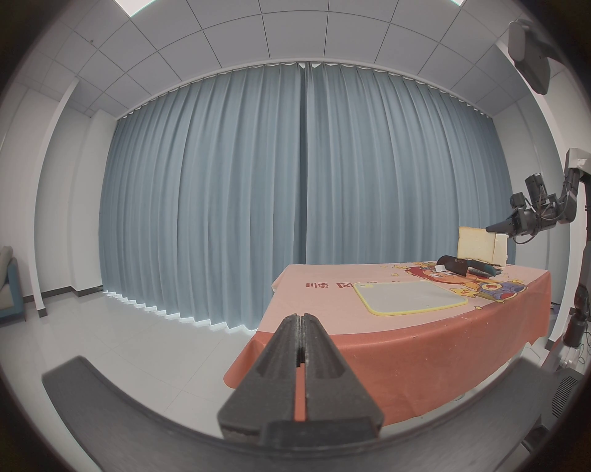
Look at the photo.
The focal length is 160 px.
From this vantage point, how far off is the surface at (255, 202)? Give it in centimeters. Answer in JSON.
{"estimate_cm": 130.3}
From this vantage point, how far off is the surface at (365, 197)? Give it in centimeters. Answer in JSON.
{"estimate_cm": 126.8}
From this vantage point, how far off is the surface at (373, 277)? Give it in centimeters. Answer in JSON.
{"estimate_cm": 52.3}
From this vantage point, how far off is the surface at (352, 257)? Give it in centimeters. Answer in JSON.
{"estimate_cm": 126.9}
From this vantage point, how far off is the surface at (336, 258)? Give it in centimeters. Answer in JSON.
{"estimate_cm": 127.6}
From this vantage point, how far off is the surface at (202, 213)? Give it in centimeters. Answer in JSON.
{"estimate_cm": 133.1}
